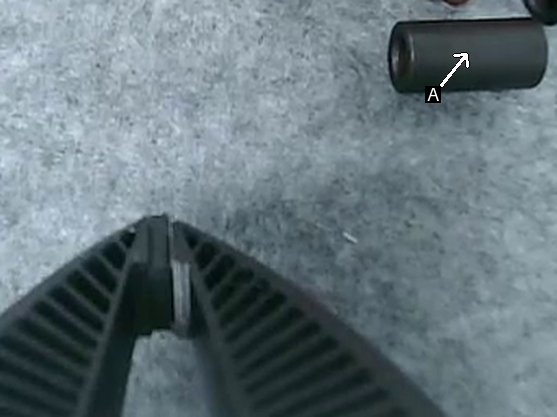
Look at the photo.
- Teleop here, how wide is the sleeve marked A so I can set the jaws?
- 0.7 inches
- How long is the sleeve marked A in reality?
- 1.5 inches
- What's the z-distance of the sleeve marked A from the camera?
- 7.0 inches
